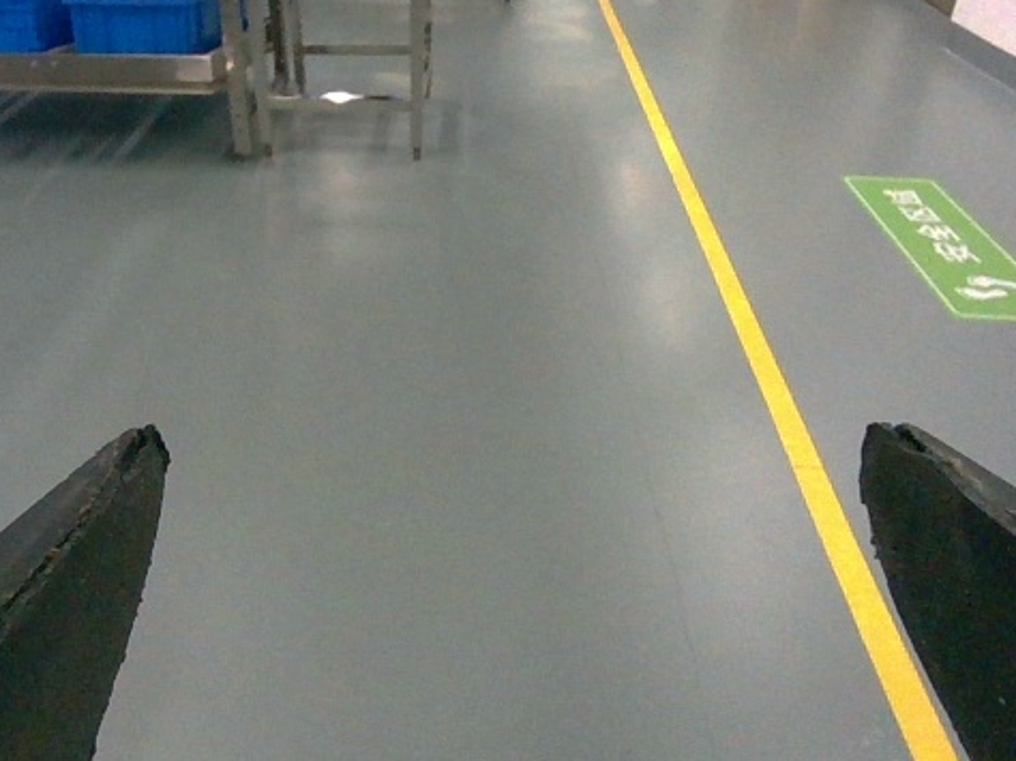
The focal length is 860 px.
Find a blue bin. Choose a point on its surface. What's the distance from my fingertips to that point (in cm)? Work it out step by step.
Where the fingertips would meet: at (504, 463), depth ≈ 10.1 cm
Blue bin: at (101, 16), depth ≈ 233.6 cm
Ahead = object depth − fingertip depth = 233.6 − 10.1 = 223.5 cm
Right of the fingertips ≈ -89.5 cm
Down from the fingertips ≈ -71.3 cm
Distance = √(ahead² + right² + down²) = √(223.5² + (-89.5)² + (-71.3)²) = 251.1 cm
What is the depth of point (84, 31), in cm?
235.8
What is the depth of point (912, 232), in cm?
228.0
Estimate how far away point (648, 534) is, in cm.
137.3
